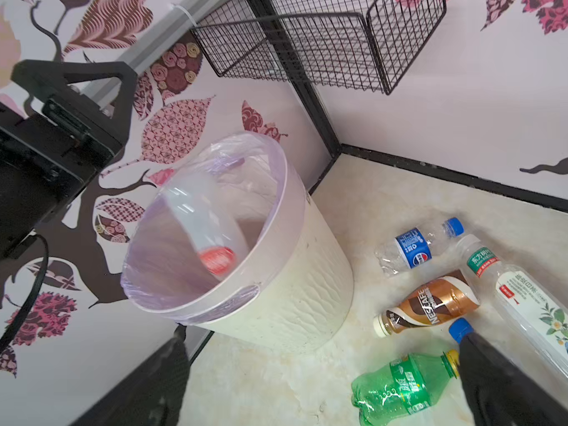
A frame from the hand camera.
Which way would a fan aimed from the white label at (x=554, y=324) at the green-and-red label at (x=409, y=383) push the air, right or left as seen by the camera?
A) right
B) left
-> B
If the white label at (x=554, y=324) got shoved away from the green-and-red label at (x=409, y=383), would it move to the right from the camera's view?
A) yes
B) no
-> A
